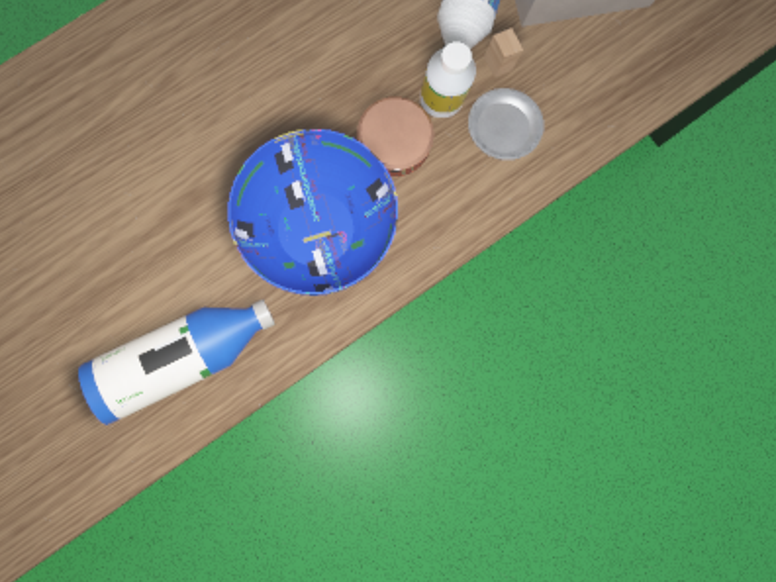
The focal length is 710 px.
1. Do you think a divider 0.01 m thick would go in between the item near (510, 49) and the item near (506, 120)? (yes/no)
Yes
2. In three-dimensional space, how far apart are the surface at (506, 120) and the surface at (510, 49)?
0.08 m
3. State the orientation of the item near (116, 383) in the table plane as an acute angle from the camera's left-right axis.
26°
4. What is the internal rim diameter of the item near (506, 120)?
0.08 m
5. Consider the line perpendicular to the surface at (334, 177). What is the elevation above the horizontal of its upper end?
40°
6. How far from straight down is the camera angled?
9°
